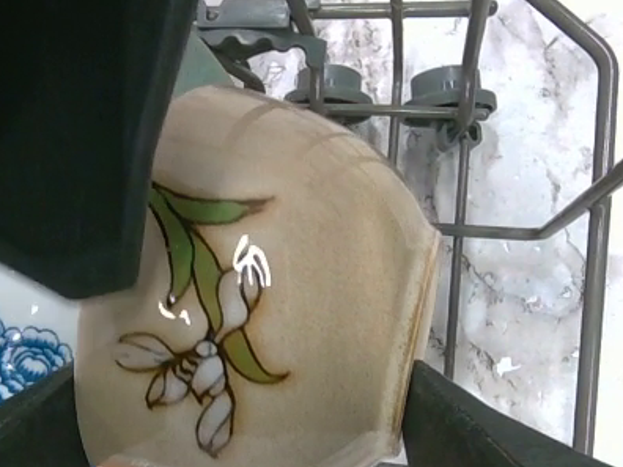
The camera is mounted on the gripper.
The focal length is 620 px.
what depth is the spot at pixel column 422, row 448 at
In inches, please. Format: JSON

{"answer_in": 4.8}

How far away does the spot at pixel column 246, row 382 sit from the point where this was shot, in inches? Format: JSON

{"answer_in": 4.5}

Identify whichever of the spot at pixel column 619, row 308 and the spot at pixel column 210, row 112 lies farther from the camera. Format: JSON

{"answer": "spot at pixel column 619, row 308"}

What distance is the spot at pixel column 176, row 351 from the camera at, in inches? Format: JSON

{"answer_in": 4.4}

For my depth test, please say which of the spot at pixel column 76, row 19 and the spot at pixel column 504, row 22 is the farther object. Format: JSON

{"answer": "spot at pixel column 504, row 22"}

